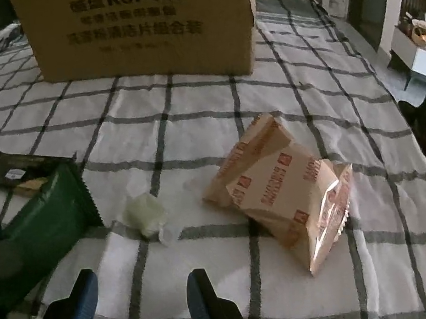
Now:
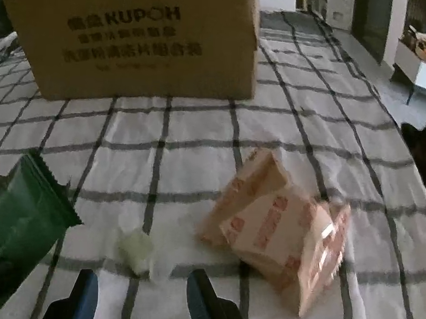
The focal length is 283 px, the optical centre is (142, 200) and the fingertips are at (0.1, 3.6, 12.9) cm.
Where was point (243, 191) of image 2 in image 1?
[247, 152]
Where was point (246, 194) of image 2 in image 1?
[251, 154]
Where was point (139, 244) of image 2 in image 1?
[147, 207]
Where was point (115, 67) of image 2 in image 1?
[116, 48]
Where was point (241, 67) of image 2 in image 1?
[240, 44]
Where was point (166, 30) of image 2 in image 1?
[166, 10]
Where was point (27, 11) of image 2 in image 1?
out of view
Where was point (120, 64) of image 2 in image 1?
[122, 44]
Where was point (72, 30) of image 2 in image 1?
[75, 13]
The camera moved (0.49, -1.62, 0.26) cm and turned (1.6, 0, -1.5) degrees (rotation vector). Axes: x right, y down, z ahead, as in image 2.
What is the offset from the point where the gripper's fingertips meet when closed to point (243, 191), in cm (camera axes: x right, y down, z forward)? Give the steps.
Same point in image 1: (247, 152)
Lens distortion: too large to triangulate
Estimated depth ≈ 14.8 cm
Right of the camera ≈ 5.5 cm
Down from the camera ≈ -0.5 cm
From the fingertips = (right, down, depth) - fingertips = (5.5, -0.5, 14.8) - (0.1, 3.6, 12.9) = (5.4, -4.1, 1.9) cm
Is that point where the fingertips would close? no
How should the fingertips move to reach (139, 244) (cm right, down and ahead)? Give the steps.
Same point in image 1: (147, 207)
Lens distortion: small
With the camera's turn undone = (147, 207) rotated by (-1.6, 0, 1.5) degrees = (147, 215)
Parallax in y = 215 - 244 = -29 px
Pixels from centre = 215 - 200 = 15 px
Depth = (focal length * move down - pixels from centre * move ahead) / parallax = (283 * (-1.62) - 15 * 0.26) / (-29) = (-458.46 - 3.9) / (-29) = -462.36 / (-29) = 15.9 cm
Right of the camera = (x - centre x) * depth / focal length = (139 - 142) * 15.9 / 283 = -0.2 cm
Down from the camera = (y - centre y) * depth / focal length = (244 - 200) * 15.9 / 283 = 2.5 cm
From the fingertips = (right, down, depth) - fingertips = (-0.2, 2.5, 15.9) - (0.1, 3.6, 12.9) = (-0.3, -1.1, 3.0) cm
Is that point where the fingertips would close? no
